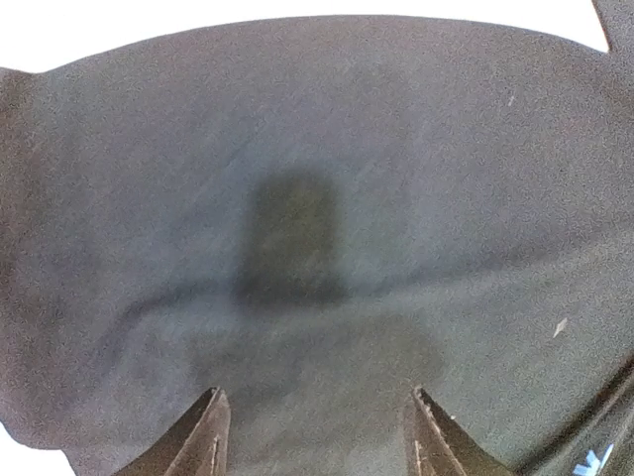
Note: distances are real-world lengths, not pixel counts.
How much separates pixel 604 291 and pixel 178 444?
248 millimetres

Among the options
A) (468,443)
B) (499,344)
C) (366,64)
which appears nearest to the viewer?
(468,443)

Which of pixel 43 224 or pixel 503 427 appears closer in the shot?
pixel 43 224

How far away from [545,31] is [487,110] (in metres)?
0.074

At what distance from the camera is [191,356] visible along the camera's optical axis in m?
0.163

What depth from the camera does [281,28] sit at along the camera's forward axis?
0.459 feet

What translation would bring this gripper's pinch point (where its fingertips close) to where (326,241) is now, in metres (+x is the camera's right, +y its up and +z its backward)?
(0.005, 0.049, -0.062)

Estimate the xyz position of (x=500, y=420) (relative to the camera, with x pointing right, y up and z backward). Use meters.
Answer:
(0.124, -0.125, -0.176)

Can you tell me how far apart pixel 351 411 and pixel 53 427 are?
223mm

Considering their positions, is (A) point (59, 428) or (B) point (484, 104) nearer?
(B) point (484, 104)

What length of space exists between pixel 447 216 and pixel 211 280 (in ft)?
0.388

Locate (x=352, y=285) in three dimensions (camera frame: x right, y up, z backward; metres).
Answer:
(0.018, -0.025, -0.159)

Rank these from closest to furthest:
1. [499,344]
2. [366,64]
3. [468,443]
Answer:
1. [468,443]
2. [366,64]
3. [499,344]

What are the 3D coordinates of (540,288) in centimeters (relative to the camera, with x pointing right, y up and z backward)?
(13.0, -3.2, -16.2)

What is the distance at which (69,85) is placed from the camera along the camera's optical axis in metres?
0.140

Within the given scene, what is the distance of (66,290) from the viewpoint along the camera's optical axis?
0.513 feet

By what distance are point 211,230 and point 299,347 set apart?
7.2 cm

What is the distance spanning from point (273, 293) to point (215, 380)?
6.2 centimetres

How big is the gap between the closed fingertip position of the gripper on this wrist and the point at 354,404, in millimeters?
90

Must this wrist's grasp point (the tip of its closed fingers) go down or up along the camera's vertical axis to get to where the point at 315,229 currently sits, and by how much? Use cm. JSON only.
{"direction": "up", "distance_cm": 5.4}

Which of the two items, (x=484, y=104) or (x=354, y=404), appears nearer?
(x=484, y=104)

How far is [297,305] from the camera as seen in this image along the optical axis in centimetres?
15.9

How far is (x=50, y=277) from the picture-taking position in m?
0.155

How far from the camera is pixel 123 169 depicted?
14.8 cm

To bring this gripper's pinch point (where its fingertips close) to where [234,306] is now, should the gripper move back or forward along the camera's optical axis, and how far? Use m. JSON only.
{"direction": "forward", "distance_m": 0.066}

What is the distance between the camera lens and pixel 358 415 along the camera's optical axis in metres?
0.171

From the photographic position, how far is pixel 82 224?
0.496ft
